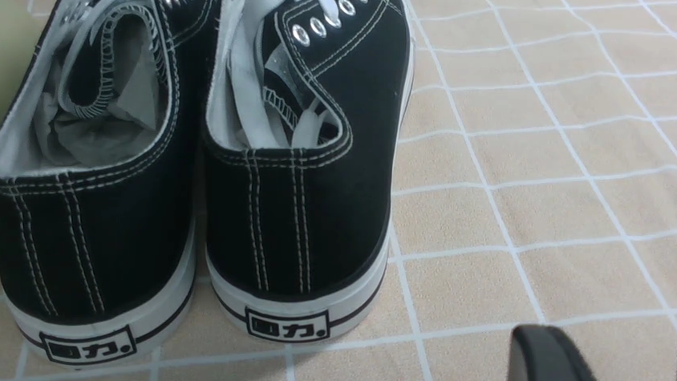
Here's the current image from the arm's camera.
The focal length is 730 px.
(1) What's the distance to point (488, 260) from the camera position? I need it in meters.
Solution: ~0.306 m.
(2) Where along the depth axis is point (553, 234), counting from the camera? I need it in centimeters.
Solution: ~31.7 cm.
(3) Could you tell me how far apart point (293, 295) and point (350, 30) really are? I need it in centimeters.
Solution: ~9.7 cm.
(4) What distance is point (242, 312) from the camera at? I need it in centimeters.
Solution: ~27.0 cm.
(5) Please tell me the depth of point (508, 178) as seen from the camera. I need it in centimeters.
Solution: ~34.4 cm.
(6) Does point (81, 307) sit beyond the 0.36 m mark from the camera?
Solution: No.
